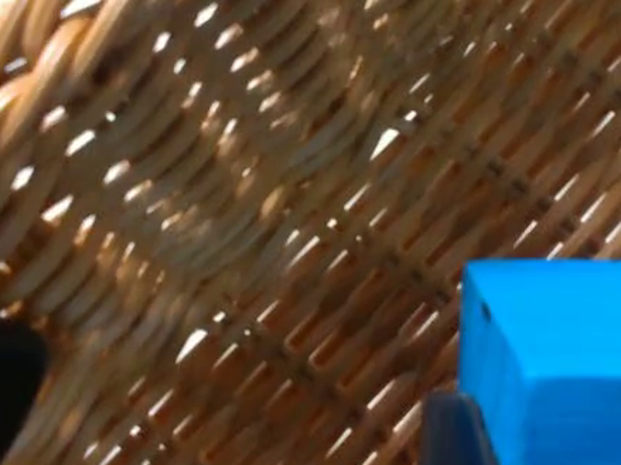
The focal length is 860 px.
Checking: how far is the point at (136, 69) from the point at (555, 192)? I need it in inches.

About 3.4 in, straight-line.

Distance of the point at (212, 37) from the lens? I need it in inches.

Looks like 4.5 in.

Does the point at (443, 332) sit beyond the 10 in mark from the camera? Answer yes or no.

no

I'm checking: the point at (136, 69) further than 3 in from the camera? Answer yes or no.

yes

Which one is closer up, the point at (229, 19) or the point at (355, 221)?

The point at (229, 19) is closest.

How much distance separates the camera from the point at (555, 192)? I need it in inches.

Depth: 6.2 in.

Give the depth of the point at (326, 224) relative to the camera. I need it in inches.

I'd say 6.1 in.

